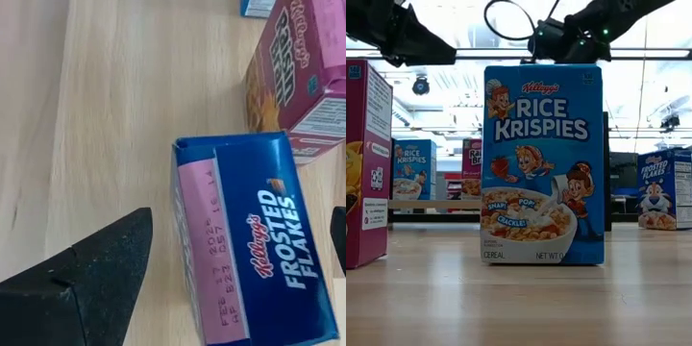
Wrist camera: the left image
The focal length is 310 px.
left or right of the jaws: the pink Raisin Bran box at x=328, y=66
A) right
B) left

A)

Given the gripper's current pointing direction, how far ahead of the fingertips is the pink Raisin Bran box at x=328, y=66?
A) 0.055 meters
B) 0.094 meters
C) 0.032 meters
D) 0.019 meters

C)

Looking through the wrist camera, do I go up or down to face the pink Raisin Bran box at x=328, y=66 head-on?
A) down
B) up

B)

